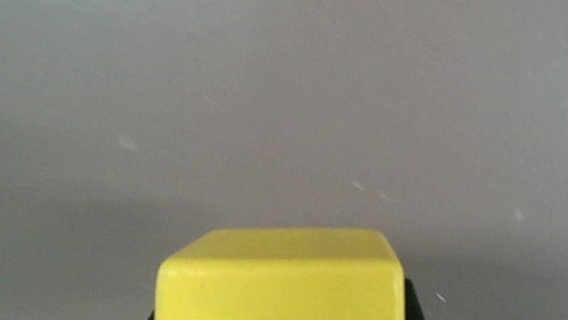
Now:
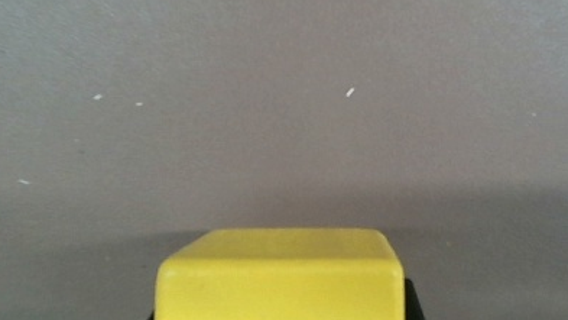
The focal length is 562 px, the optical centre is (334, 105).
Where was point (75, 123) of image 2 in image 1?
[346, 200]
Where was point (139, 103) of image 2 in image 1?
[388, 195]
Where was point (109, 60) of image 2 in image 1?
[376, 163]
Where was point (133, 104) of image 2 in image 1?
[385, 195]
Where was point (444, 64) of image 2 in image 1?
out of view
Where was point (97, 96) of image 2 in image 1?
[363, 185]
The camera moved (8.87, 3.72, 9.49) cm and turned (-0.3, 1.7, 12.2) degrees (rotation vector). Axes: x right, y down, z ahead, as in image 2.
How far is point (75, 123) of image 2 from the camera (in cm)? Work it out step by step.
Match in image 1: (346, 200)
Lens distortion: small
Without the rotation = (346, 200) rotated by (0.3, -1.7, -12.2) degrees = (349, 194)
Disparity in x = 349 - 75 = 274 px
Pixels from centre = 349 - 334 = 15 px
Depth = (focal length * move right - pixels from centre * move ahead) / disparity = (562 * 8.87 - 15 * 9.49) / 274 = (4984.94 - 142.35) / 274 = 4842.59 / 274 = 17.7 cm
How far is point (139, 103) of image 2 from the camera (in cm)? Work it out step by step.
Match in image 1: (388, 195)
Lens distortion: small
Without the rotation = (388, 195) rotated by (0.3, -1.7, -12.2) degrees = (389, 180)
Disparity in x = 389 - 139 = 250 px
Pixels from centre = 389 - 334 = 55 px
Depth = (focal length * move right - pixels from centre * move ahead) / disparity = (562 * 8.87 - 55 * 9.49) / 250 = (4984.94 - 521.95) / 250 = 4462.99 / 250 = 17.9 cm
